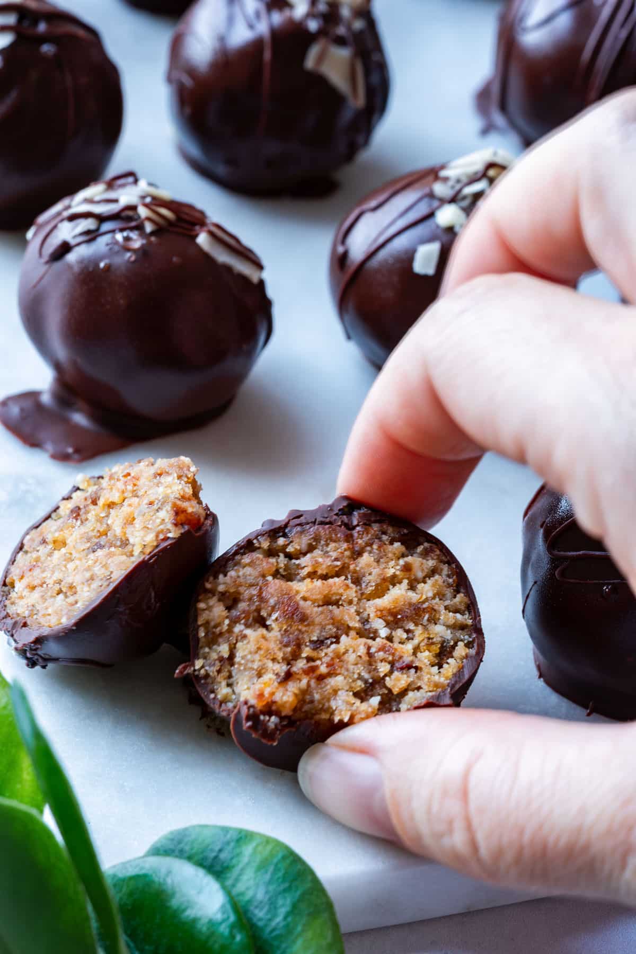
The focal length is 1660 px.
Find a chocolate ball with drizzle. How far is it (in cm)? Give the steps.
Location: (404, 248)
Edges: (347, 336), (484, 149)
Apparent size = √((484 - 347)² + (336 - 149)²) = 232 px
Actual size ≈ 3.2 cm
Distance = focal length × actual size / apparent size = 1660 × 3.2 / 232 = 22.9 cm
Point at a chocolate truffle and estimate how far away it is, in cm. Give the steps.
Location: (330, 629)
Edges: (181, 672), (470, 586)
Apparent size = √((470 - 181)² + (672 - 586)²) = 302 px
Actual size ≈ 3.3 cm
Distance = focal length × actual size / apparent size = 1660 × 3.3 / 302 = 18.1 cm
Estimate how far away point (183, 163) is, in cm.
27.1
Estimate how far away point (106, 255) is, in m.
0.215
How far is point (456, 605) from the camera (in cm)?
18.5
